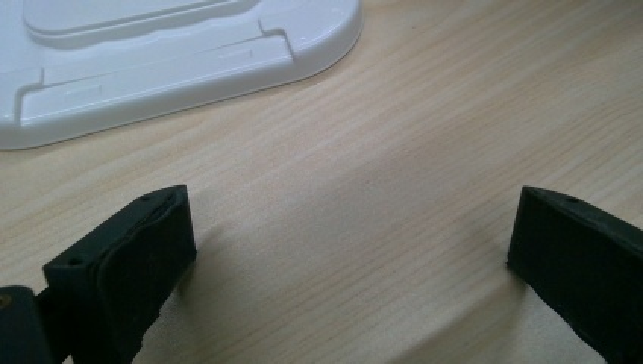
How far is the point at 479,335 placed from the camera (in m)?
0.09

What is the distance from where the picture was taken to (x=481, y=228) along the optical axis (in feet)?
0.34

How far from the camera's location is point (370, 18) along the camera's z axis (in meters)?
0.14

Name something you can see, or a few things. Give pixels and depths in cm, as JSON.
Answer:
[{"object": "white lid", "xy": [153, 62], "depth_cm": 12.2}]

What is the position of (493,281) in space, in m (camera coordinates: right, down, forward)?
(0.051, 0.029, 0.097)

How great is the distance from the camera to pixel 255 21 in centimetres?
12.9

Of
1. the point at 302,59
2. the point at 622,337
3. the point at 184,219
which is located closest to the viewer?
the point at 622,337

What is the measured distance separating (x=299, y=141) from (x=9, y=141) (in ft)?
0.32

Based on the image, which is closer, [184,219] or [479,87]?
[184,219]

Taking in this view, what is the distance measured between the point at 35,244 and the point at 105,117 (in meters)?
0.05

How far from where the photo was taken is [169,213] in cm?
7.5

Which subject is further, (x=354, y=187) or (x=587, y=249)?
(x=354, y=187)

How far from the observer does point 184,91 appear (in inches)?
4.61

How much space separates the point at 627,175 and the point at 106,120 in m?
0.18

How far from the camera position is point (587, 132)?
4.68 inches

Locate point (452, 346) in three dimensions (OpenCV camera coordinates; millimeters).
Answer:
(36, 45, 89)

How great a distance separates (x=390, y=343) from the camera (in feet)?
0.29

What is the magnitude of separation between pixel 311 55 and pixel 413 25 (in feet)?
0.17
